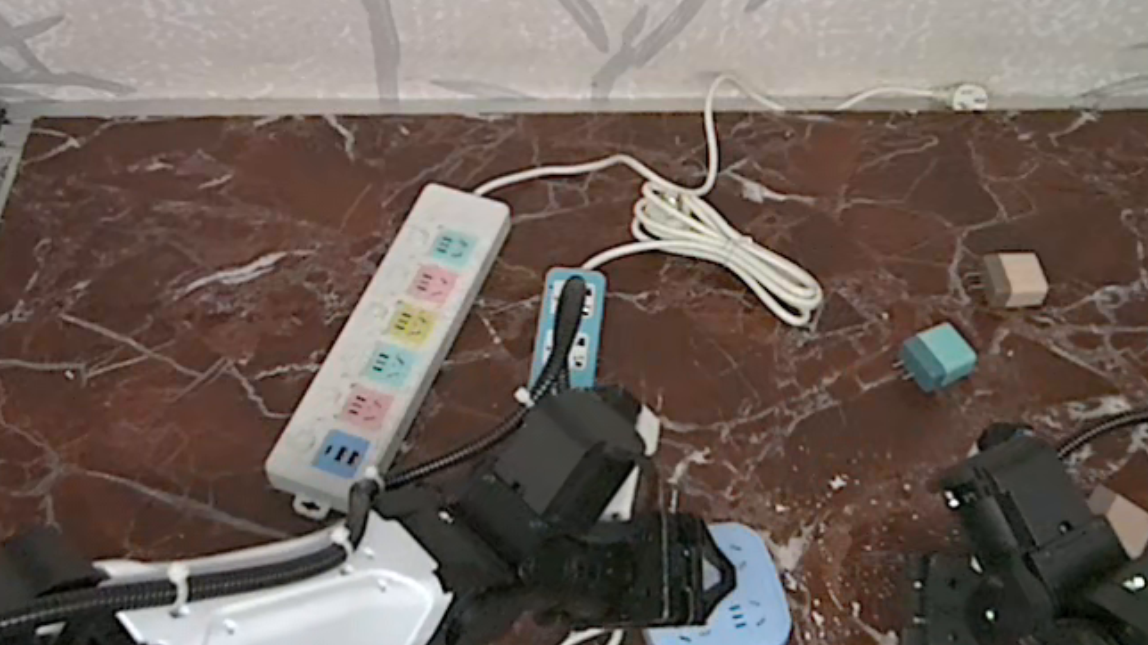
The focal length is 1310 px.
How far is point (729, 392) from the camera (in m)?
1.06
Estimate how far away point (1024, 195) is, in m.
1.19
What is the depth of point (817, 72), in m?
1.26
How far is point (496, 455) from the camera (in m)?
0.71
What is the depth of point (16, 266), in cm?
114.0
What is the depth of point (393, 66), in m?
1.26
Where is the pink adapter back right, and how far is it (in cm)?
(1013, 277), 109.0 cm
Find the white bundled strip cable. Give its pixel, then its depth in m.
(676, 218), 1.123 m
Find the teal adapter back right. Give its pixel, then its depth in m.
(936, 357), 1.042 m
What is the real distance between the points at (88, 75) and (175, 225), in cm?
20.5
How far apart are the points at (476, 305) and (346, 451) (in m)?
0.18
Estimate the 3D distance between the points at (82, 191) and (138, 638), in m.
0.78
